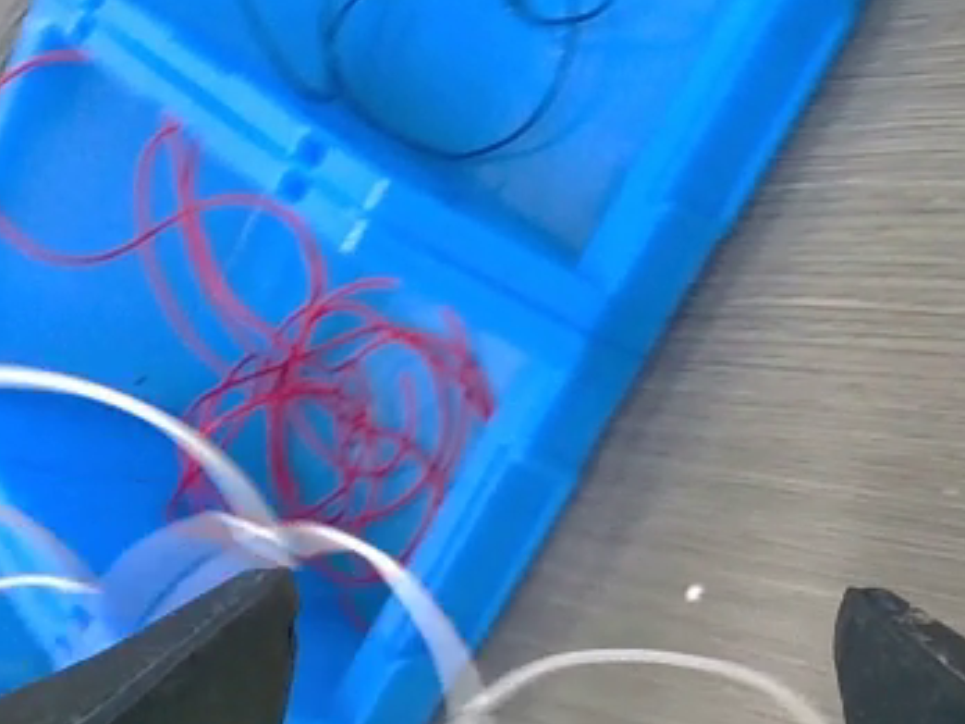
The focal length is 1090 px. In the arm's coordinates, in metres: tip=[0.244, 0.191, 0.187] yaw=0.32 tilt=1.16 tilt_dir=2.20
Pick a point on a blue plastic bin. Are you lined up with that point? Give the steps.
Blue plastic bin: pixel (733, 12)
Spot straight below the gripper: (942, 652)
Error right in the picture ≈ -0.025 m
Error up in the picture ≈ 0.162 m
Picture right, in the arm's axes = (cos(yaw), sin(yaw)) = (cos(0.32), sin(0.32)) = (0.949, 0.315)
Picture up, in the arm's axes = (-sin(yaw), cos(yaw)) = (-0.315, 0.949)
Move = error right · picture right + error up · picture up = -0.025 · (0.949, 0.315) + 0.162 · (-0.315, 0.949) = (-0.075, 0.146) m
New position = tip + move = (0.244, 0.191) + (-0.075, 0.146) = (0.169, 0.337) m
Length of the move = √((-0.075)² + 0.146²) = 0.164 m
Lined up (within 0.02 m)? 0.164 ≥ 0.02, so no
